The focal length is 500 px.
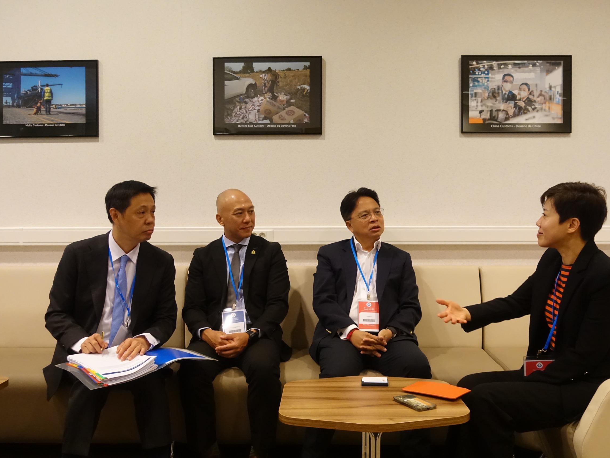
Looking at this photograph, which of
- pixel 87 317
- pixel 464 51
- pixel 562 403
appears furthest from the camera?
pixel 464 51

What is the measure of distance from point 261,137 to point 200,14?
0.96 meters

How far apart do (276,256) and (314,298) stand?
1.13 ft

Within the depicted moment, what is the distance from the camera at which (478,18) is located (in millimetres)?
3494

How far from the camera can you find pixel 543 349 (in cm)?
226

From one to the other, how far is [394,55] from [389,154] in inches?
27.3

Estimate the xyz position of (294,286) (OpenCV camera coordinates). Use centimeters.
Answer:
(-7, 37, 327)

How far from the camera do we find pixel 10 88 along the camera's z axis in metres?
3.61

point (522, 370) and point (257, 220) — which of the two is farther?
point (257, 220)

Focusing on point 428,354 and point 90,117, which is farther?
point 90,117

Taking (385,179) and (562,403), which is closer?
(562,403)

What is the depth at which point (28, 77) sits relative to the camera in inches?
142

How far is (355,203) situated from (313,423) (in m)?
1.56

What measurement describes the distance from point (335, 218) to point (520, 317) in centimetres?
136

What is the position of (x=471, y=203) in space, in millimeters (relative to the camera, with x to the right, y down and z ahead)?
(1176, -177, 3530)

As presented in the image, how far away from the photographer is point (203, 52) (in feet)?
11.7

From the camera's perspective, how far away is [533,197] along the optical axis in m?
3.52

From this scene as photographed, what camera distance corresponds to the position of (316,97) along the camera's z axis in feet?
11.5

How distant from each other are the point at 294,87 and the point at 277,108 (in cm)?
18

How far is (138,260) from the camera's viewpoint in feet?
8.85

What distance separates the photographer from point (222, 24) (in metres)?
3.55

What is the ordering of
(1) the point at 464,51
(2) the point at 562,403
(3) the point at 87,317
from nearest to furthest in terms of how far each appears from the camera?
(2) the point at 562,403, (3) the point at 87,317, (1) the point at 464,51

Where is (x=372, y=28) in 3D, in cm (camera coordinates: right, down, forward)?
(47, -141, 352)
